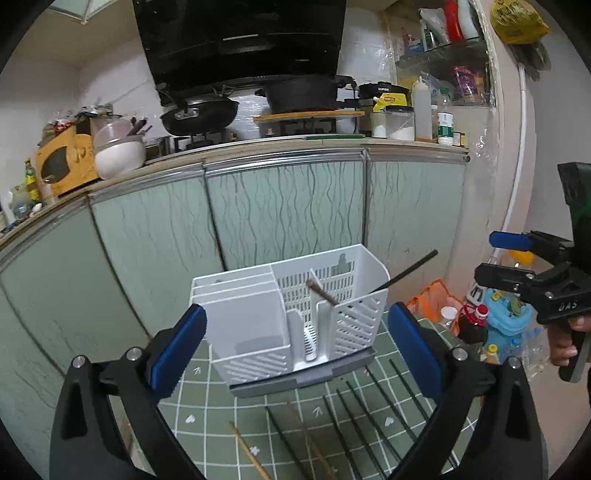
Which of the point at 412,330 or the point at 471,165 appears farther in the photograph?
the point at 471,165

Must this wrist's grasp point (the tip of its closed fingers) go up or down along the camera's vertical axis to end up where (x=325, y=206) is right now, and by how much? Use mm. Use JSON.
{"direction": "up", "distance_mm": 145}

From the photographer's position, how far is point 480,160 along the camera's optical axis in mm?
546

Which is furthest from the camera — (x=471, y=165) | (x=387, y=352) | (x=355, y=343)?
(x=471, y=165)

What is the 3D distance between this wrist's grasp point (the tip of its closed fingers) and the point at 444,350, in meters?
0.086

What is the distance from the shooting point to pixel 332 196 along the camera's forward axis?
2.083ft

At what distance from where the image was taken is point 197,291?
0.252m

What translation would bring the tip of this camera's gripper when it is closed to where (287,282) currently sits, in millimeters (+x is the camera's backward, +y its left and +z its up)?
(-184, 11, -17)

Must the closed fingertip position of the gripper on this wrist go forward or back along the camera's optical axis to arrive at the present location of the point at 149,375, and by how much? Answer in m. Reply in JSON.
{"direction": "back", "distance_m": 0.073}

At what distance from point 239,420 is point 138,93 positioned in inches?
57.07

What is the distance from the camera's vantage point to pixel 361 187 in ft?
2.066

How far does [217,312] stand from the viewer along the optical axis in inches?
9.40

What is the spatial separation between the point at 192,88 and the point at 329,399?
1.268 meters

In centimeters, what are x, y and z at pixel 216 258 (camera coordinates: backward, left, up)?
(-67.5, 24.5, -4.2)

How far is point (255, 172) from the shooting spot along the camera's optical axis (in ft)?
1.897

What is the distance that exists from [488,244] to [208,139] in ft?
3.868

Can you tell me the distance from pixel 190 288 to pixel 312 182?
527 mm

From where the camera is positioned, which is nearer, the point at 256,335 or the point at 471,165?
the point at 256,335

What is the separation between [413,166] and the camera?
606mm

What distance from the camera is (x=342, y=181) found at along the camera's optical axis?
61.6 cm

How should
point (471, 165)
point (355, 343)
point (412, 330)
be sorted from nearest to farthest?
point (412, 330)
point (355, 343)
point (471, 165)

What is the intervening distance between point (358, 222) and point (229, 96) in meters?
0.896

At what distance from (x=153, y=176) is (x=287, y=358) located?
58.4cm

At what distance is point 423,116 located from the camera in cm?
61.0

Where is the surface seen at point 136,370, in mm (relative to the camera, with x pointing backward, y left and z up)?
(-55, 55, -44)

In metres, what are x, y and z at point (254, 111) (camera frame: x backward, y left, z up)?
(-0.991, 0.208, 0.673)

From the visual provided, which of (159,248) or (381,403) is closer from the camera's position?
(381,403)
